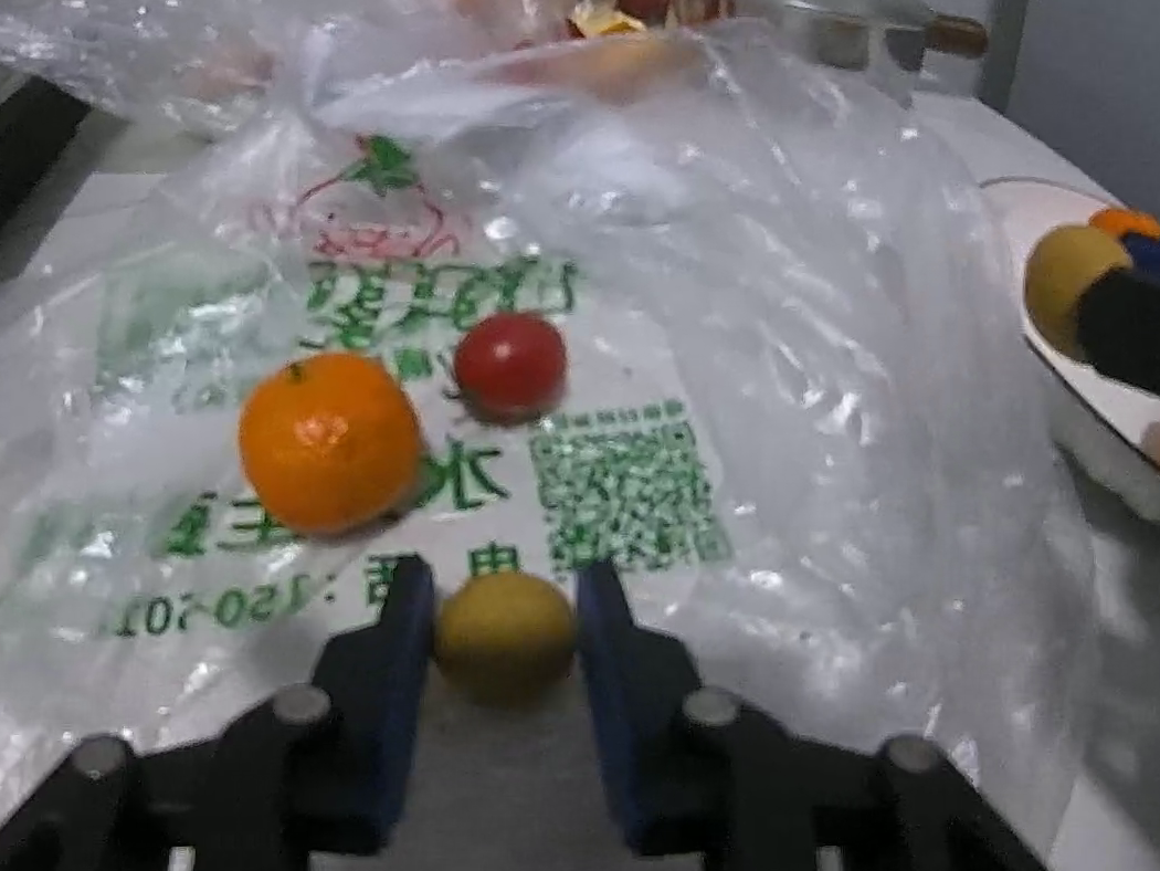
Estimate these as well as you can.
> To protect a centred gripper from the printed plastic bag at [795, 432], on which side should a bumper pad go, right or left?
right
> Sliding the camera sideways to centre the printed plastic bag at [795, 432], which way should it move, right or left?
right
